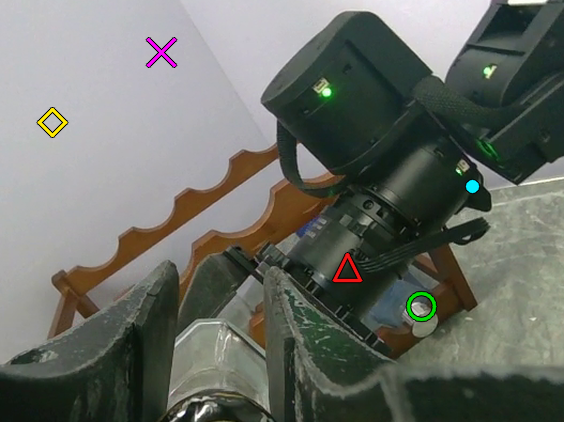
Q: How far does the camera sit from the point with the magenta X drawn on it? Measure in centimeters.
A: 81 centimeters
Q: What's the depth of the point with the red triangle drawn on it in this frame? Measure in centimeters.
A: 24 centimeters
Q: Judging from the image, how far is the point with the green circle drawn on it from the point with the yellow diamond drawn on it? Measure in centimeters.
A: 57 centimeters
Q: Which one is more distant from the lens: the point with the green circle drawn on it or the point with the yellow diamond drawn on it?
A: the point with the yellow diamond drawn on it
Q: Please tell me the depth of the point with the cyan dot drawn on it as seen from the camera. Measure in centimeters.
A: 26 centimeters
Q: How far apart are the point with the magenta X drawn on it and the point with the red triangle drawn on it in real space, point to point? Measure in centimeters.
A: 70 centimeters
